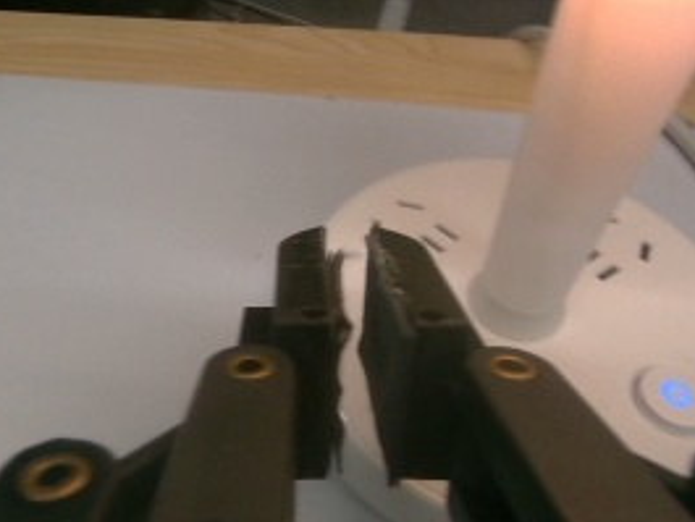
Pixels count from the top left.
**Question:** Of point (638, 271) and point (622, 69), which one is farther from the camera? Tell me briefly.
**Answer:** Point (638, 271) lies farther out.

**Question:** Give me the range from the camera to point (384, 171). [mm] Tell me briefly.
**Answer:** Close to 230 millimetres.

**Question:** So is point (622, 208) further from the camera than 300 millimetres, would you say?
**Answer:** No

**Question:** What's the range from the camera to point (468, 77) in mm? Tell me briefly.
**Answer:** Approximately 308 millimetres.

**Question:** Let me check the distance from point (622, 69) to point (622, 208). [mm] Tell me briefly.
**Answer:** Estimated: 94 millimetres.

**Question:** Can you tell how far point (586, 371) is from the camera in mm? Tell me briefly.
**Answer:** Its depth is about 143 millimetres.

